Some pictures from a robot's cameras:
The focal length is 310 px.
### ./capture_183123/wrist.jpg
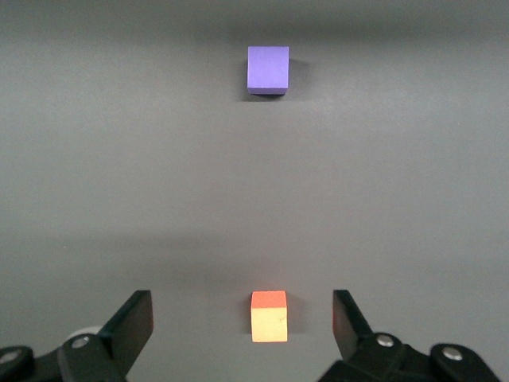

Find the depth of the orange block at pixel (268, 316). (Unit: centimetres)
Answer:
51
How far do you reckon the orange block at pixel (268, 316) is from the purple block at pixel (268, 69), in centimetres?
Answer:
40
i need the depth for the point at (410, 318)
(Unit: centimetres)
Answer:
57
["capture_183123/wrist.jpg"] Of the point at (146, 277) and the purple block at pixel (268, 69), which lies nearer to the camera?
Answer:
purple block at pixel (268, 69)
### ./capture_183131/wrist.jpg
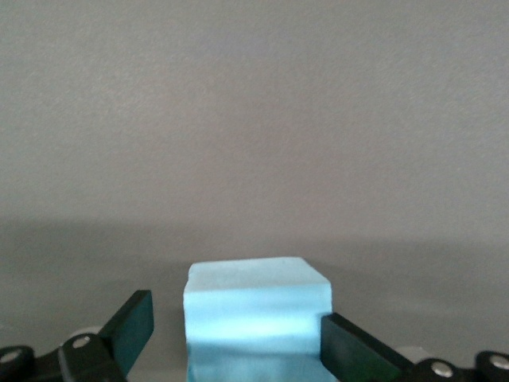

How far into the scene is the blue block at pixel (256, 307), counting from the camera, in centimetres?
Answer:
13
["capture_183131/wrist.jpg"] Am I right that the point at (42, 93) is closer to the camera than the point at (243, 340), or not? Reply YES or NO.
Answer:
NO
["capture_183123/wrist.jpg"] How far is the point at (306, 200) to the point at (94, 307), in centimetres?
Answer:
46
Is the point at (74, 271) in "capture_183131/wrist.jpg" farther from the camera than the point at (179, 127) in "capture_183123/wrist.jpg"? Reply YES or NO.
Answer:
NO
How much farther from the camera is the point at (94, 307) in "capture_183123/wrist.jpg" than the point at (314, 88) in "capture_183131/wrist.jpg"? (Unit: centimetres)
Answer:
42
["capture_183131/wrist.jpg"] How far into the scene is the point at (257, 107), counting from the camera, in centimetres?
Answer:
18
